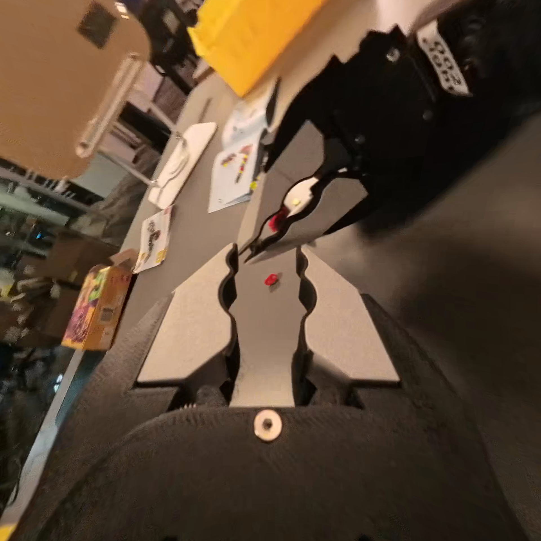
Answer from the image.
What is the range offset of the spot at pixel column 157, row 210 behind the spot at pixel column 192, row 504 in cm? Return JSON.
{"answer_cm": 50.2}
Between the spot at pixel column 223, row 307 and the spot at pixel column 334, row 143, which is nearer the lens? Return JSON.
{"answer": "spot at pixel column 223, row 307"}
From this vantage point, how far off is the spot at pixel column 497, row 188 in cm? Return JSON.
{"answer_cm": 16.1}
Give the depth of the spot at pixel column 240, row 89 relative to the camera. Answer in cm. Return JSON.
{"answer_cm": 46.1}
Any idea how far the spot at pixel column 157, row 210 is from the spot at pixel column 192, row 504 in cm? Return JSON.
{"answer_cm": 59.3}
How far back from the lens is the spot at pixel column 3, row 415 in cm? Return JSON.
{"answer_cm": 326.8}
If I drew a straight line from the spot at pixel column 223, row 307 to the spot at pixel column 3, row 415, how long would it be in cm? Return JSON.
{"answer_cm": 539.4}
